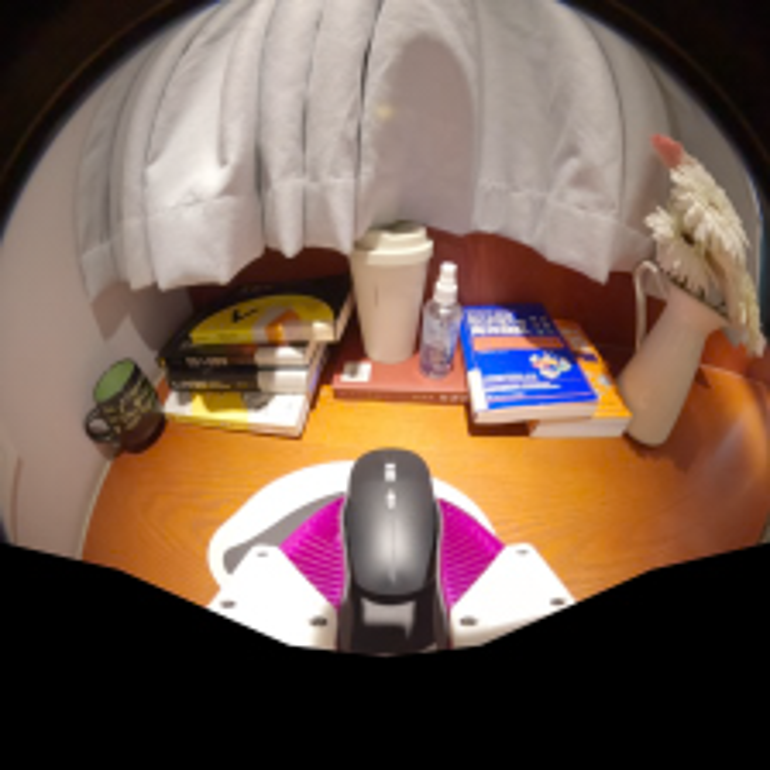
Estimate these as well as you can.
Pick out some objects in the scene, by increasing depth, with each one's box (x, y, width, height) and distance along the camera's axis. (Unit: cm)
white travel cup: [351, 223, 82, 141]; 27.6 cm
orange book: [529, 320, 103, 117]; 28.7 cm
clear spray bottle: [419, 261, 42, 117]; 30.3 cm
blue book: [461, 302, 137, 121]; 32.8 cm
black and yellow book: [158, 272, 196, 89]; 34.4 cm
red book: [333, 323, 135, 83]; 36.4 cm

